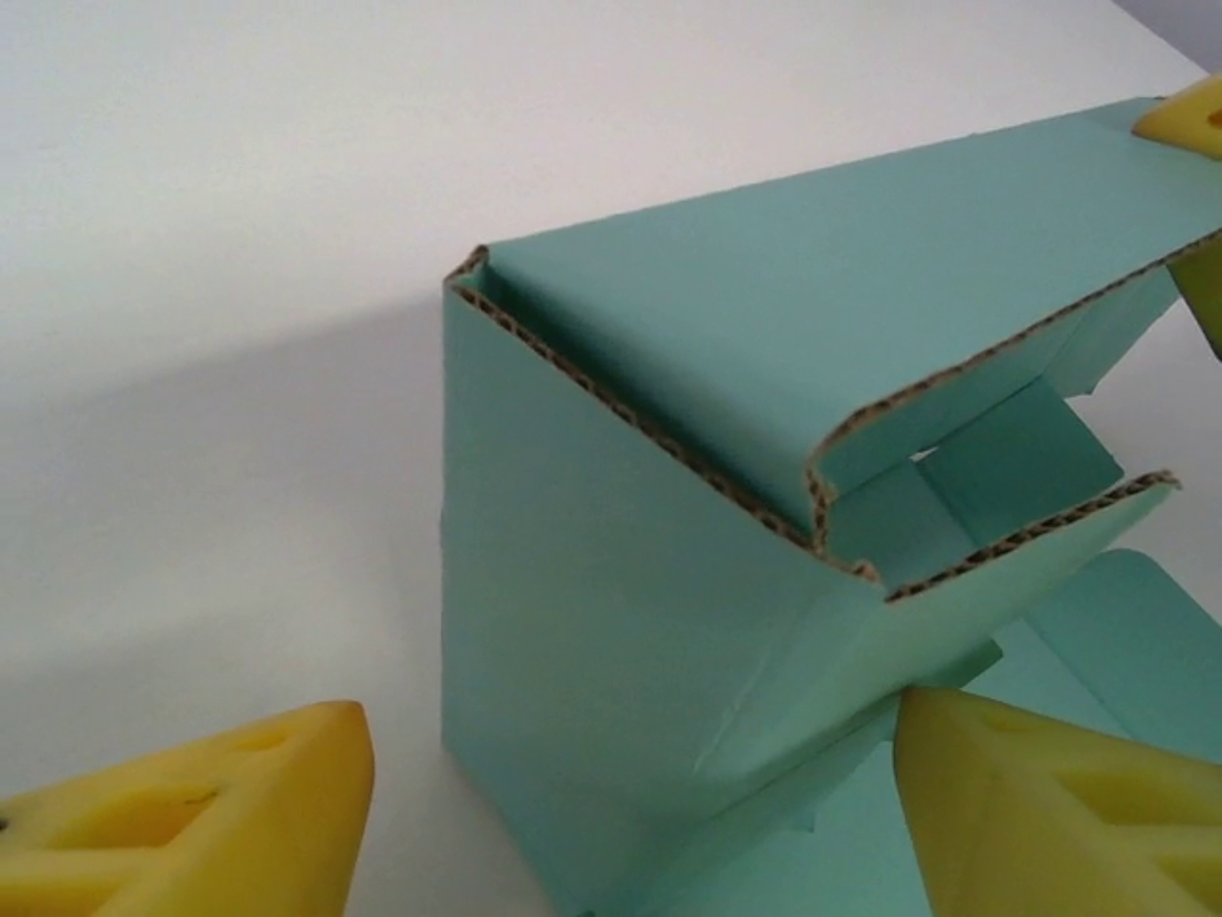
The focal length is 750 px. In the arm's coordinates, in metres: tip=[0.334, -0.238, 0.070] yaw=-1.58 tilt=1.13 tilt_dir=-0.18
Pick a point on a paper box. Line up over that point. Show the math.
Paper box: at (770, 457)
Where the gripper would land: (620, 736)
Error right in the image ≈ -0.007 m, after correcting for the viewing angle (in raw pixels, the point is right of the landing spot)
Error up in the image ≈ 0.006 m
Image right, in the arm's axes = (cos(yaw), sin(yaw)) = (cos(-1.58), sin(-1.58)) = (-0.009, -1.000)
Image up, in the arm's axes = (-sin(yaw), cos(yaw)) = (1.000, -0.009)
Move = error right × image right + error up × image up = -0.007 × (-0.009, -1.000) + 0.006 × (1.000, -0.009) = (0.006, 0.007) m
Target = tip + move = (0.334, -0.238) + (0.006, 0.007) = (0.340, -0.231) m
Distance to move = √(0.006² + 0.007²) = 0.009 m
Lined up before moving (within 0.02 m)? 0.009 < 0.02, so yes
